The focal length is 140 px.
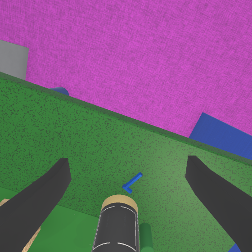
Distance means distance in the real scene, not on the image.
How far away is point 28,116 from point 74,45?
27.97 inches

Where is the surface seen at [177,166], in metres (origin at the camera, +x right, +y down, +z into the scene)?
(0.074, 0.057, 0.203)

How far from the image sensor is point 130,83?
800mm

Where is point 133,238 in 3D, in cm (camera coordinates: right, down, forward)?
(0.9, 13.4, 17.1)

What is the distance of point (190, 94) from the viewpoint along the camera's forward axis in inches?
31.81

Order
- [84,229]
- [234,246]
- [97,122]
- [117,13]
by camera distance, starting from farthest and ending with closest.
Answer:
[117,13]
[234,246]
[84,229]
[97,122]

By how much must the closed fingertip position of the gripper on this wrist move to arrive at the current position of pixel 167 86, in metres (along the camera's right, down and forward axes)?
(0.227, -0.258, 0.667)

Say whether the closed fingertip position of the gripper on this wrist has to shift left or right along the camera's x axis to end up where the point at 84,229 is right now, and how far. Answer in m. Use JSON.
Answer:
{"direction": "left", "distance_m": 0.074}

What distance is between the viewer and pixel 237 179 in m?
0.207

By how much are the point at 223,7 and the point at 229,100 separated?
452mm

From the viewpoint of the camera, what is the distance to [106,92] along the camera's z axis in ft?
2.700

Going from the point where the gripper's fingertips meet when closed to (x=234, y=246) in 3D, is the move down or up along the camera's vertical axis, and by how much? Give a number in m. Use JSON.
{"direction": "down", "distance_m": 0.322}

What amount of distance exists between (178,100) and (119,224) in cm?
76.2

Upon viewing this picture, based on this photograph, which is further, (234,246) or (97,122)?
(234,246)

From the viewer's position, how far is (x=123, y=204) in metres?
0.206

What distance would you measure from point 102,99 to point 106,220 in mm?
714

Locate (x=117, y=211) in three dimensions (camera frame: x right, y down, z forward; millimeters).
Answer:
(-12, 116, 196)

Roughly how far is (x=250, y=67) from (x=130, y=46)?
0.638 meters

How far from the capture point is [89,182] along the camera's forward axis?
0.717 ft

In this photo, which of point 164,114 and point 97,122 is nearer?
point 97,122

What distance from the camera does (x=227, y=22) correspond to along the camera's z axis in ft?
2.276

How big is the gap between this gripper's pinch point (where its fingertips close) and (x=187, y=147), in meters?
0.103

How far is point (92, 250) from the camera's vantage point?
166 millimetres

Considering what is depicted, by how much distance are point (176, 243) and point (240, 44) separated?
0.912 metres

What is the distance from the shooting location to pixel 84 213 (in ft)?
0.779

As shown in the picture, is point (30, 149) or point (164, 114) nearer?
point (30, 149)

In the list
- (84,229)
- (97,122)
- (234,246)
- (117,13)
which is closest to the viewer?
(97,122)
